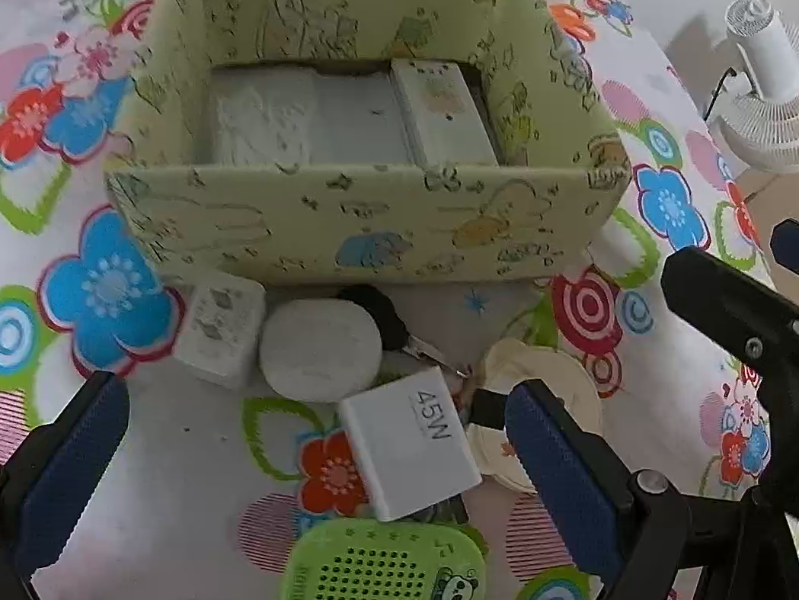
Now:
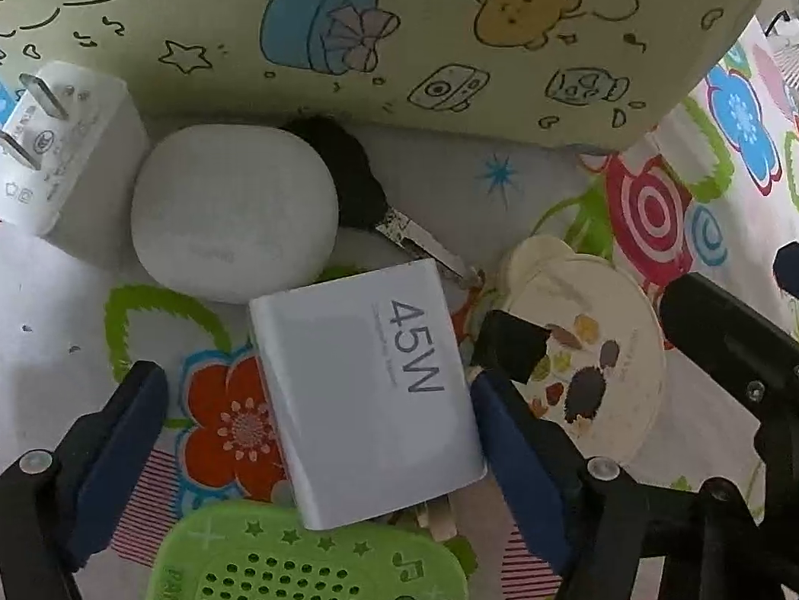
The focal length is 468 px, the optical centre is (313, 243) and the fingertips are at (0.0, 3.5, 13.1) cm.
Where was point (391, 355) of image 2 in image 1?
[421, 421]
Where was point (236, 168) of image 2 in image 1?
[323, 325]
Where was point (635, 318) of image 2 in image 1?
[575, 383]
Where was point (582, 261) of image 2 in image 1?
[534, 351]
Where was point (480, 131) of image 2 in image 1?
[461, 279]
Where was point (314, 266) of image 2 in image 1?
[371, 376]
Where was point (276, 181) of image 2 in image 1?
[348, 331]
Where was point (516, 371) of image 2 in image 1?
[493, 424]
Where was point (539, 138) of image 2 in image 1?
[499, 278]
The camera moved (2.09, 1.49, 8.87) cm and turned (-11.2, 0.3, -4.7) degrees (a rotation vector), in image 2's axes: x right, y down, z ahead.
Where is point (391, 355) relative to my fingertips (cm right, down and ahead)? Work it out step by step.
In image 1: (421, 421)
Lens distortion: too large to triangulate
Depth ≈ 10.1 cm
Right of the camera = (x - centre x) · depth / focal length = (391 - 313) · 10.1 / 468 = 1.7 cm
Down from the camera = (y - centre y) · depth / focal length = (355 - 243) · 10.1 / 468 = 2.4 cm
Offset = (right, down, depth) - fingertips = (1.7, 2.4, 10.1) - (0.0, 3.5, 13.1) = (1.7, -1.1, -3.0) cm
Between the fingers? maybe
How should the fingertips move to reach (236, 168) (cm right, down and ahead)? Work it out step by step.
In image 1: (323, 325)
Lens distortion: small
With the camera's turn undone = (323, 325) rotated by (11.2, -0.3, 4.7) degrees = (317, 233)
Disparity in x = 317 - 236 = 81 px
Pixels from centre = 317 - 313 = 4 px
Depth = (focal length · move right - pixels from centre · move ahead) / disparity = (468 · 2.09 - 4 · 8.87) / 81 = (978.12 - 35.48) / 81 = 942.64 / 81 = 11.6 cm
Right of the camera = (x - centre x) · depth / focal length = (236 - 313) · 11.6 / 468 = -1.9 cm
Down from the camera = (y - centre y) · depth / focal length = (168 - 243) · 11.6 / 468 = -1.9 cm
Offset = (right, down, depth) - fingertips = (-1.9, -1.9, 11.6) - (0.0, 3.5, 13.1) = (-1.9, -5.4, -1.5) cm
Between the fingers? no
